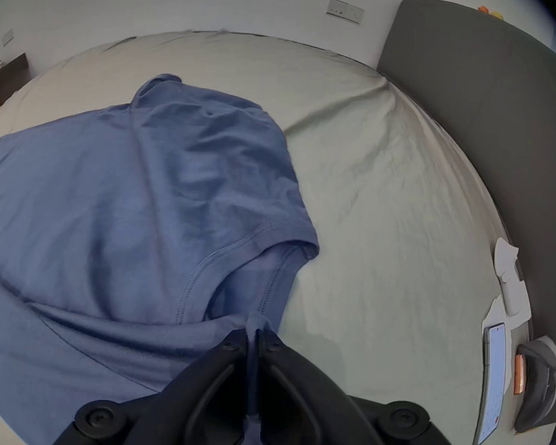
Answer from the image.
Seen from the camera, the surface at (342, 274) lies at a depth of 15.8 centimetres.
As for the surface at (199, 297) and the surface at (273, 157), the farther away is the surface at (273, 157).
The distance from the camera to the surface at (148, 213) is 14.3 centimetres.
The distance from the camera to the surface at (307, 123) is 27.2 centimetres.
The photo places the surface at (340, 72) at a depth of 53.1 centimetres.
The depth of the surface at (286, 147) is 21.8 centimetres.
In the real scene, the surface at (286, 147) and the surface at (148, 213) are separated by 15.1 centimetres, point to point.
